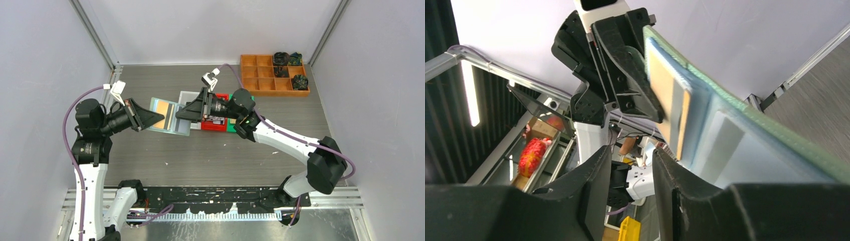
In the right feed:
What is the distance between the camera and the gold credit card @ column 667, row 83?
5.9 inches

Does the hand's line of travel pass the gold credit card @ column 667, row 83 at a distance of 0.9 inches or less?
no

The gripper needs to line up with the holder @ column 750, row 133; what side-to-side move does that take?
right: 2.5 inches

